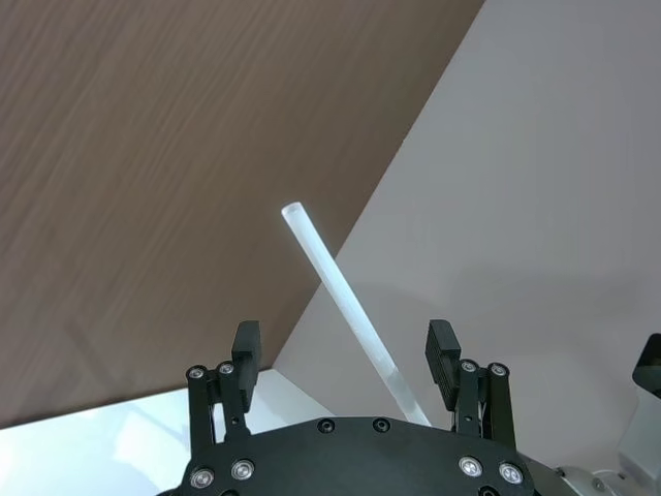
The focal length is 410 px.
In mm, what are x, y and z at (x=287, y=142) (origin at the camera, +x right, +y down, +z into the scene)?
(-47, -121, 456)

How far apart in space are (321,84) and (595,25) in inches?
18.16

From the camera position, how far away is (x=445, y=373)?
0.522 ft

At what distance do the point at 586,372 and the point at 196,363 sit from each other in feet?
1.892

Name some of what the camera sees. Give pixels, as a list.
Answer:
- straw (315, 254)

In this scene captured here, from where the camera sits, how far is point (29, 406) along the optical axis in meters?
0.344

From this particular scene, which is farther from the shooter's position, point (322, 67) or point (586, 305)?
point (586, 305)

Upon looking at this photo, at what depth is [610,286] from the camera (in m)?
0.604

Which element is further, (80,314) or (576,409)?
(576,409)

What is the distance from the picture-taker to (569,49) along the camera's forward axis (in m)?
0.617

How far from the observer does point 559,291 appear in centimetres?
63.1

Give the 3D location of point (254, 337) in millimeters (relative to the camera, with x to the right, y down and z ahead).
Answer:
(-32, 37, 172)

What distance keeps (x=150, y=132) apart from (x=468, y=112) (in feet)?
1.764

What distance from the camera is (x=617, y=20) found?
1.948ft

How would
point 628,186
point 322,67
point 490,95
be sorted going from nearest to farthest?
1. point 322,67
2. point 628,186
3. point 490,95

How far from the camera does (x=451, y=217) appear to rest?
2.255 ft

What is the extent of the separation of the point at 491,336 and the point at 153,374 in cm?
51.0

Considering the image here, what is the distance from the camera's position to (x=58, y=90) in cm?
23.8
